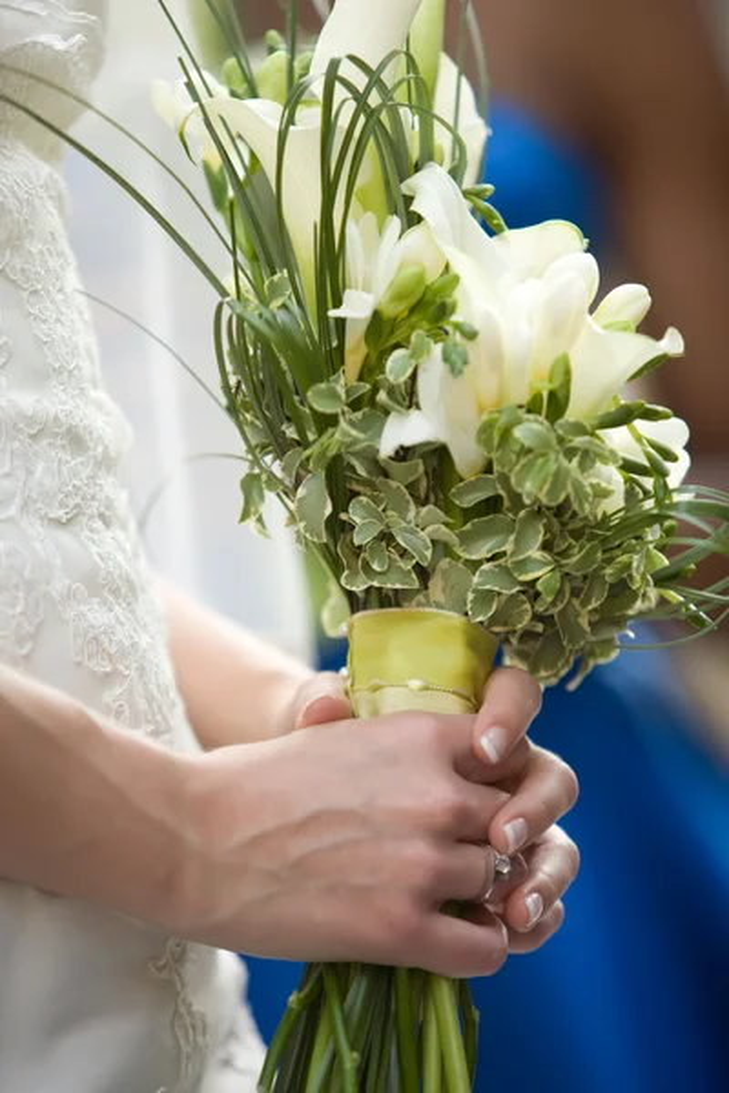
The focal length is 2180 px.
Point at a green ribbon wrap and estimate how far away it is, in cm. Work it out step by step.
Pixel: (418, 662)
Edges: (349, 662), (492, 663)
Span in the image = √((492 - 349)² + (663 - 662)²) = 143 px
Physical span ≈ 4.9 cm
Depth = focal length · physical span / span in the image = 2180 · 4.9 / 143 = 74.7 cm
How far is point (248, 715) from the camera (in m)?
0.88
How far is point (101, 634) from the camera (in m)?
0.76
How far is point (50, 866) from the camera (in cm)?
68.9
